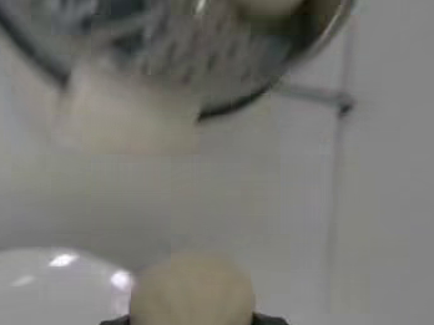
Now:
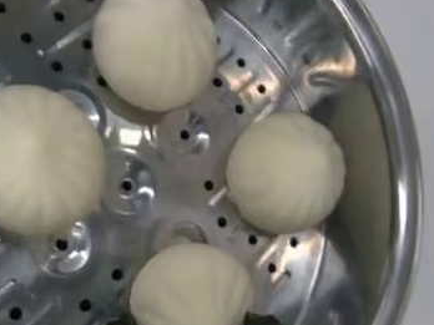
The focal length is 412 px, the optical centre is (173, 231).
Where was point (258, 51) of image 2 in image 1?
out of view
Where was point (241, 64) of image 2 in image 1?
out of view
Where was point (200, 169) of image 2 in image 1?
out of view
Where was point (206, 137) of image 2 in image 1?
out of view
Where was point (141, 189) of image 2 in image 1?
out of view
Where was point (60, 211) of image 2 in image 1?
out of view
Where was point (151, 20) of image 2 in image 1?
out of view
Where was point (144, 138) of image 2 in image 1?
out of view
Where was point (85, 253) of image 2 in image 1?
out of view
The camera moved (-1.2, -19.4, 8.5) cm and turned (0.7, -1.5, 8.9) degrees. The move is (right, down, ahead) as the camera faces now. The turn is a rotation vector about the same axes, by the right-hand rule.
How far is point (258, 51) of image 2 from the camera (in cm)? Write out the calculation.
Same point in image 1: out of view, so can't triangulate
Estimated depth ~ 28.0 cm
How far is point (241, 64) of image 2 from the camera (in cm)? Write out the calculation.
Same point in image 1: out of view, so can't triangulate
Estimated depth ~ 28.3 cm
